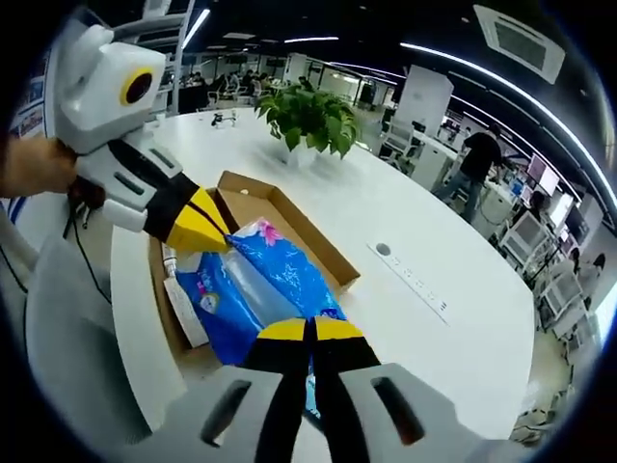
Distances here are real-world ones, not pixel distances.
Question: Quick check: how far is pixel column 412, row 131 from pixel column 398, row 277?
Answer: About 3087 mm.

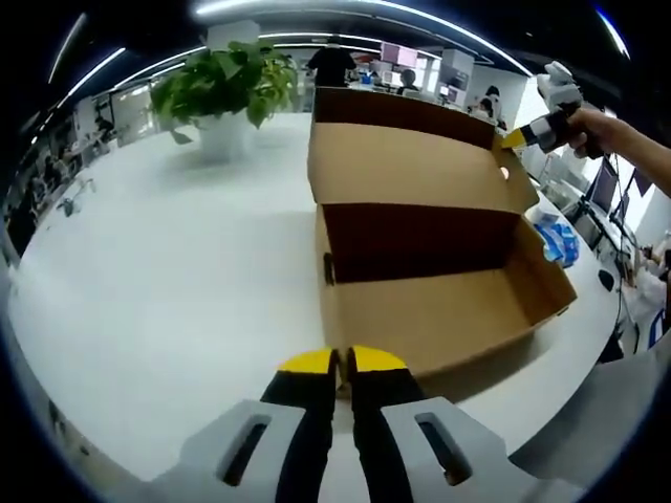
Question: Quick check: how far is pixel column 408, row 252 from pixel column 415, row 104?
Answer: About 203 mm.

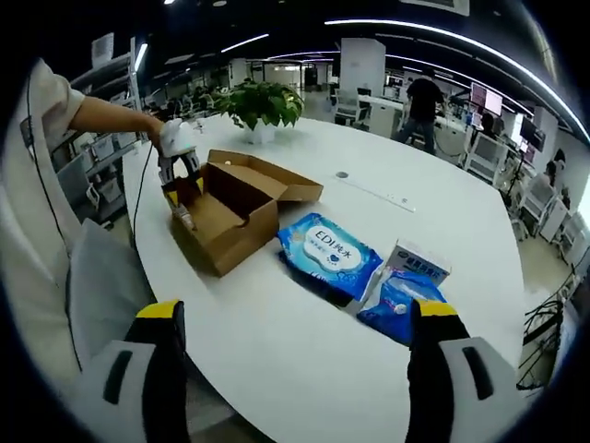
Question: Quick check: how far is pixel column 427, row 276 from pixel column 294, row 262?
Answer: About 237 mm.

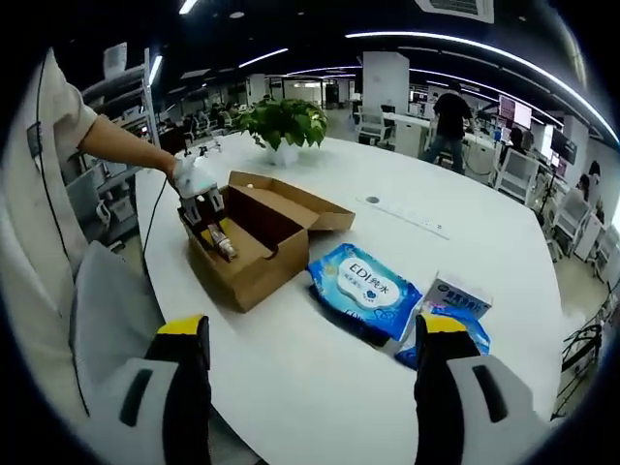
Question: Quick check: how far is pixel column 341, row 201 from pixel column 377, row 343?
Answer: About 408 mm.

